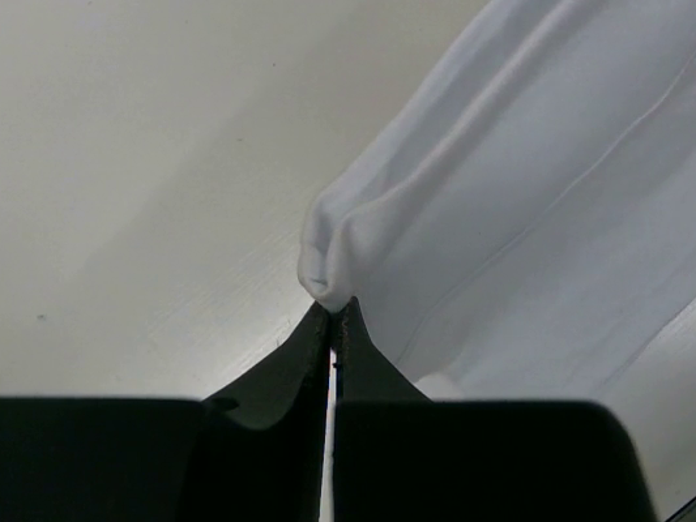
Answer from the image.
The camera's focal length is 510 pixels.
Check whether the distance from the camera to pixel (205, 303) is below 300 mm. no
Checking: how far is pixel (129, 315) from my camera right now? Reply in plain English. I'd estimate 405 mm.
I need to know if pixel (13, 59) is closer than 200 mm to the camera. no
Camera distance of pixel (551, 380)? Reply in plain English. Looks like 358 mm.
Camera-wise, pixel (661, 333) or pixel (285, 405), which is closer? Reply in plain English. Pixel (285, 405) is nearer.
